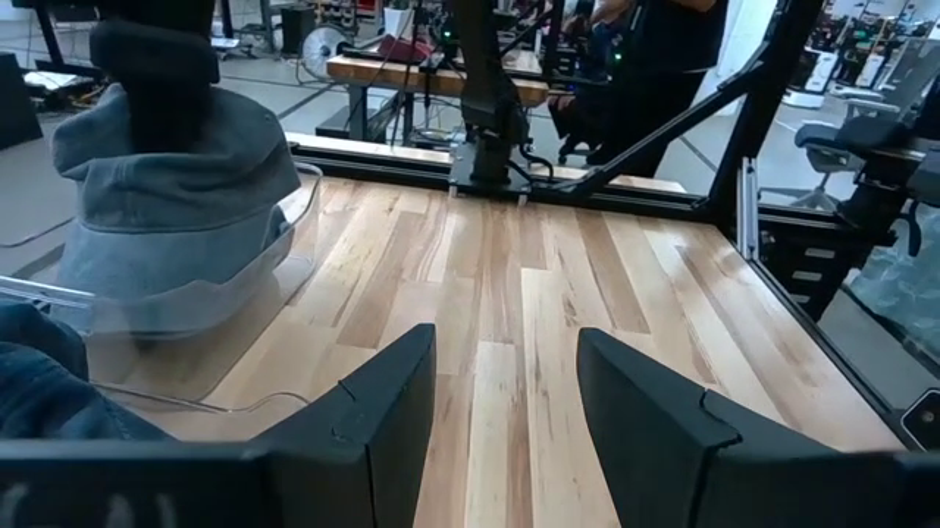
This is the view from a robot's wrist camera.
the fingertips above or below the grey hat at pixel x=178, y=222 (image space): Below.
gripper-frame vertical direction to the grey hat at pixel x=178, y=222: Down.
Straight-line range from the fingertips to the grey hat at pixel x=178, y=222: 0.327 m.
